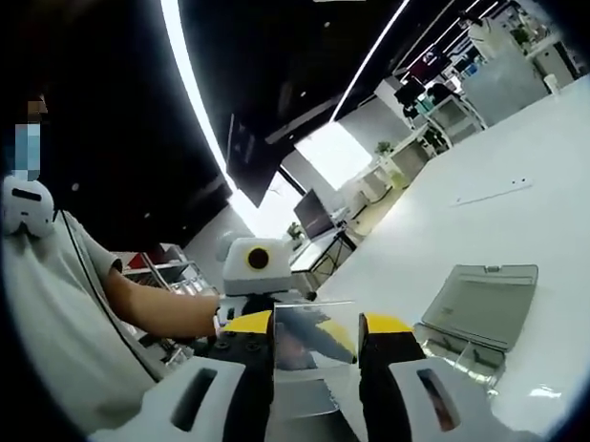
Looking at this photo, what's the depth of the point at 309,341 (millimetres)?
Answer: around 92 millimetres
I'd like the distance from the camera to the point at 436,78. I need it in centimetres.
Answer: around 170.3 centimetres
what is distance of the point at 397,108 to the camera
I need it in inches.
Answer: around 176.6 inches
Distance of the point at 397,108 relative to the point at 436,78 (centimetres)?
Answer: around 318.7 centimetres
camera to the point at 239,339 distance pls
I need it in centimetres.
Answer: around 7.1 centimetres
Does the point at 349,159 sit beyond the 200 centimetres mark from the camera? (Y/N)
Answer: Y
